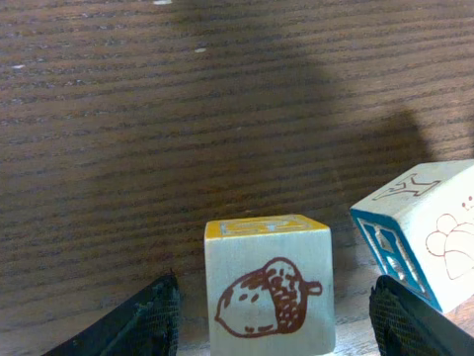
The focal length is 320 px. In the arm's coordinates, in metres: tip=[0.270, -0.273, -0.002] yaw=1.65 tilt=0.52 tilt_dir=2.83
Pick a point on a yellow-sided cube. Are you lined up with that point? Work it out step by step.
Yellow-sided cube: pixel (268, 252)
Where the gripper would land: (272, 292)
Offset right in the image ≈ -0.006 m
Offset up in the image ≈ 0.017 m
Image right, in the arm's axes = (cos(yaw), sin(yaw)) = (cos(1.65), sin(1.65)) = (-0.079, 0.997)
Image up, in the arm's axes = (-sin(yaw), cos(yaw)) = (-0.997, -0.079)
Move = offset right × image right + offset up × image up = -0.006 × (-0.079, 0.997) + 0.017 × (-0.997, -0.079) = (-0.016, -0.007) m
New position = tip + move = (0.270, -0.273) + (-0.016, -0.007) = (0.254, -0.280) m
Distance to move = √((-0.016)² + (-0.007)²) = 0.017 m
Lined up (within 0.02 m)? 0.017 < 0.02, so yes
